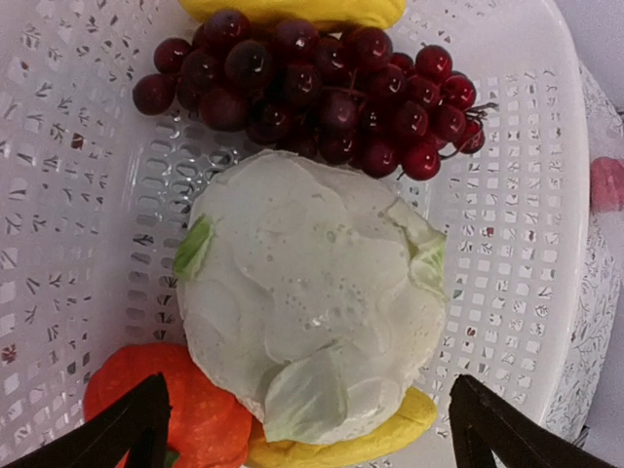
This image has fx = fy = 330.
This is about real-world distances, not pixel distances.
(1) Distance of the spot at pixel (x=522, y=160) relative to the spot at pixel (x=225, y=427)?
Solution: I get 22.9 centimetres.
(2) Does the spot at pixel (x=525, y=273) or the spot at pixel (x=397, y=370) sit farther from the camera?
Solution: That would be the spot at pixel (x=525, y=273).
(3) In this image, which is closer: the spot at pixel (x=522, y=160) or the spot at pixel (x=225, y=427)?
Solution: It looks like the spot at pixel (x=225, y=427) is nearer.
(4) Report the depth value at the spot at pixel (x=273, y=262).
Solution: About 11.3 centimetres.
